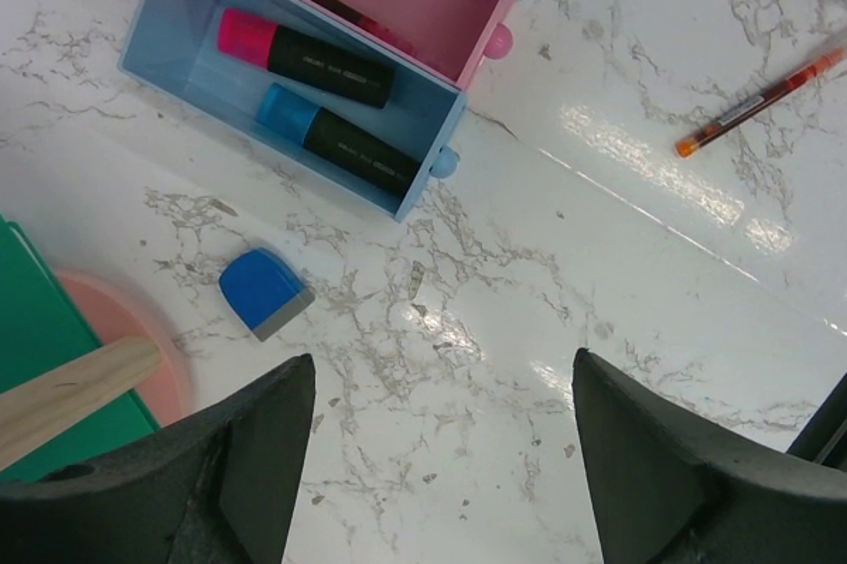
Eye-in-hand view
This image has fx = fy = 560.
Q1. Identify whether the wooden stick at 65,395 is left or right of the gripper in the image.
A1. Left, that's it.

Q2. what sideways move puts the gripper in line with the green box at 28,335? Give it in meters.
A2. Close to 0.266 m to the left.

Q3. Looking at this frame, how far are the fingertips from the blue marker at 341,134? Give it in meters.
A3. About 0.232 m straight-line.

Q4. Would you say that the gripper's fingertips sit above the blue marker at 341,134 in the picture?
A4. No.

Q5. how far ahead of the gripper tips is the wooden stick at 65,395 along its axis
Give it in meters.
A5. 0.056 m along the approach axis.

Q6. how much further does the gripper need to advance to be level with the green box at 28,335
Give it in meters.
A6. 0.123 m along the approach axis.

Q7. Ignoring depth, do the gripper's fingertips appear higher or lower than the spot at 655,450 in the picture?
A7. The gripper's fingertips are higher in the picture.

